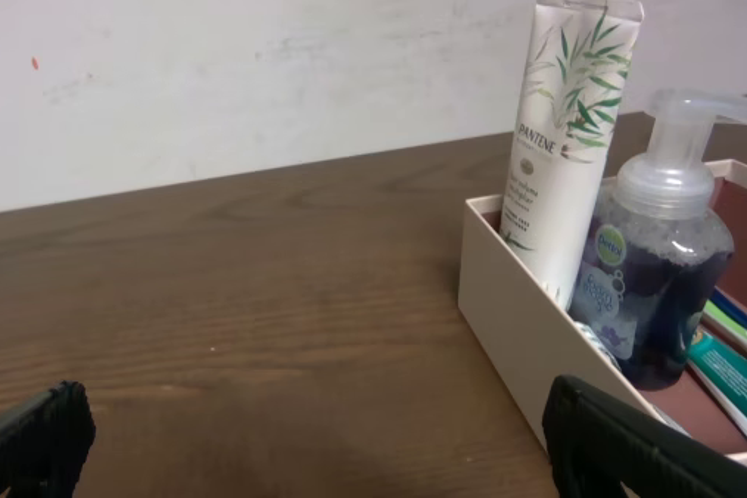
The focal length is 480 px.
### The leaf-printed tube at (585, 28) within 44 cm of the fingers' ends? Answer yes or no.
yes

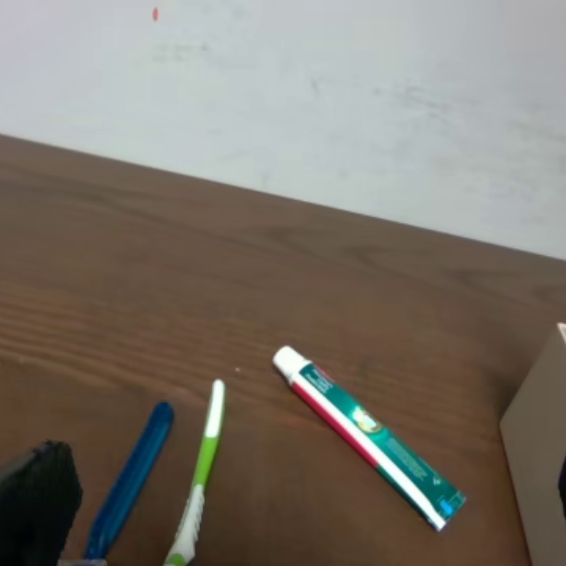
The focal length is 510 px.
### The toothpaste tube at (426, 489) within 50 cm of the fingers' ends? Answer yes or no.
yes

